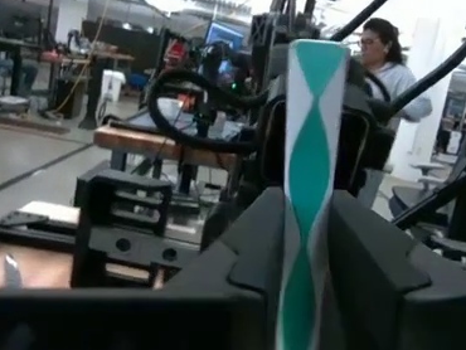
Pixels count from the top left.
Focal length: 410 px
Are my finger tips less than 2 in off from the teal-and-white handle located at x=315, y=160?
Yep.

